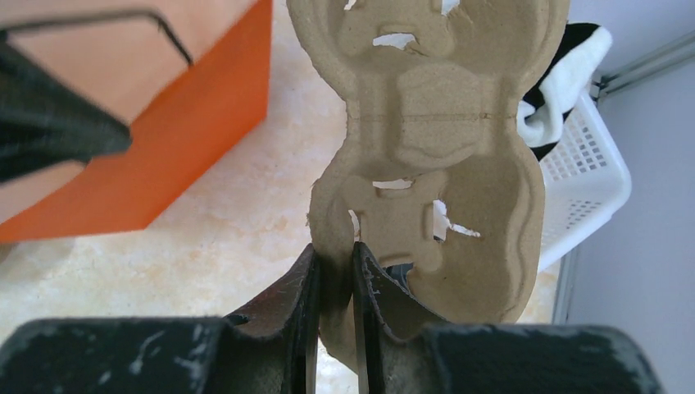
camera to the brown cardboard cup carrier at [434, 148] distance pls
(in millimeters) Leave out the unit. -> 131
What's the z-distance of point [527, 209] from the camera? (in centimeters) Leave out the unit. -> 15.2
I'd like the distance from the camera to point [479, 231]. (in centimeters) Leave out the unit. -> 16.8
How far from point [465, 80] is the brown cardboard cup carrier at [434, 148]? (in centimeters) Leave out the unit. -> 2.7
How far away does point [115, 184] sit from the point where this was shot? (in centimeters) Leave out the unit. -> 25.8
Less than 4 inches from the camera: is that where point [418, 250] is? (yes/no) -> No.
